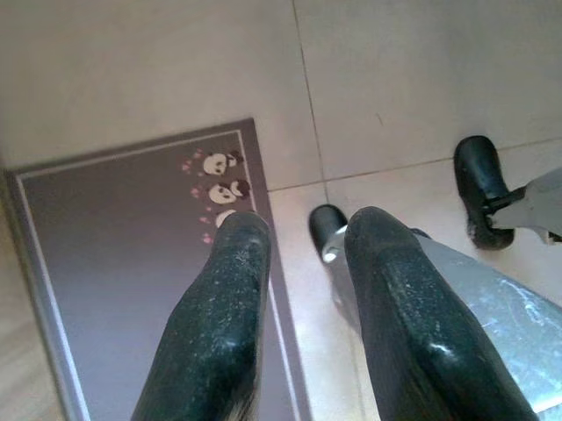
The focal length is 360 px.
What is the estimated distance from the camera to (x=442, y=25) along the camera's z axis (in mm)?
575

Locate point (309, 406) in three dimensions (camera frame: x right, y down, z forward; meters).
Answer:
(0.046, 0.371, 0.662)

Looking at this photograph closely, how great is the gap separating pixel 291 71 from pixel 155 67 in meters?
0.231

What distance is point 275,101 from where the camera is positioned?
60.3 cm

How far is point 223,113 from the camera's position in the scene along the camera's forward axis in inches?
23.95

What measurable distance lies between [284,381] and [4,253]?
53.8 cm

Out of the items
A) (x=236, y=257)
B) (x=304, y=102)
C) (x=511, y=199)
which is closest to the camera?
(x=236, y=257)

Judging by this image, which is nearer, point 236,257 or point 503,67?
point 236,257

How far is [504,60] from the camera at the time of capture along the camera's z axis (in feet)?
1.893

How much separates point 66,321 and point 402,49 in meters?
0.777

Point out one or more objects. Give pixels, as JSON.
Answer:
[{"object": "panda mat", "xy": [132, 263]}]

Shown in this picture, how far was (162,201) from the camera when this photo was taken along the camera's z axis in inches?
24.81

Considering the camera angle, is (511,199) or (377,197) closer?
(511,199)

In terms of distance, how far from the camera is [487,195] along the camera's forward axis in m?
0.569

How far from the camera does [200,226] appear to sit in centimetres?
63.3

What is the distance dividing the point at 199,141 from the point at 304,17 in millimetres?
271

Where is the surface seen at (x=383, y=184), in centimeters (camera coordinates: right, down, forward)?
(17.0, -4.2, 61.3)

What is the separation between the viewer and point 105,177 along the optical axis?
24.79 inches
